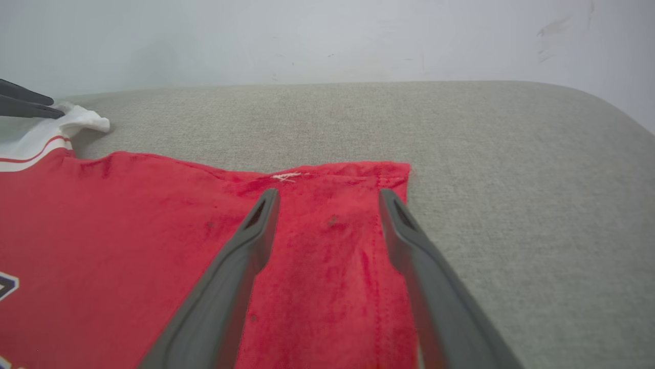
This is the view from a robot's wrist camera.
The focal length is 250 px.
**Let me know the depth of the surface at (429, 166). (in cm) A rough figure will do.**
Close to 19 cm.

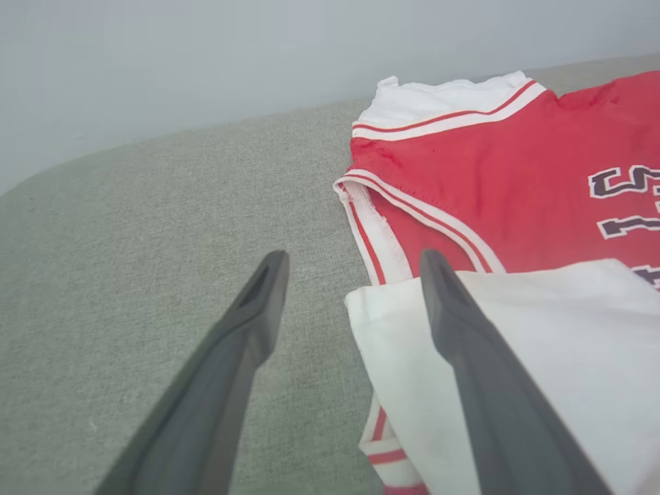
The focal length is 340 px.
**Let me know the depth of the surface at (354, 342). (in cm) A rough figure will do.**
Close to 17 cm.

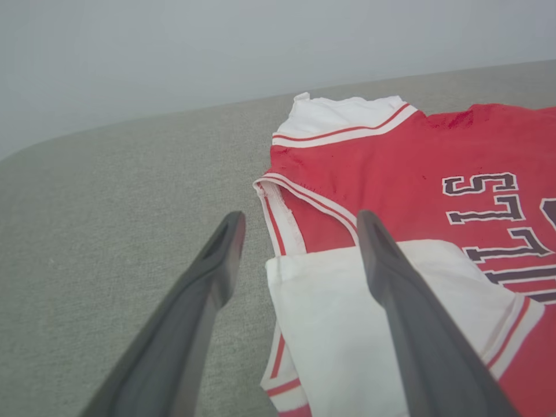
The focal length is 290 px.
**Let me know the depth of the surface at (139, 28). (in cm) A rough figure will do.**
Close to 49 cm.

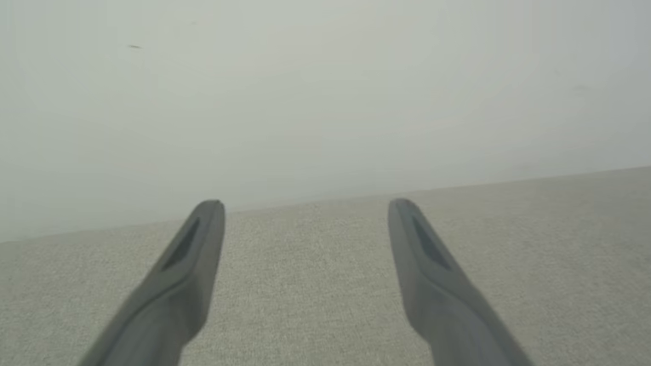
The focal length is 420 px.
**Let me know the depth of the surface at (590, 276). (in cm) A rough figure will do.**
Close to 33 cm.

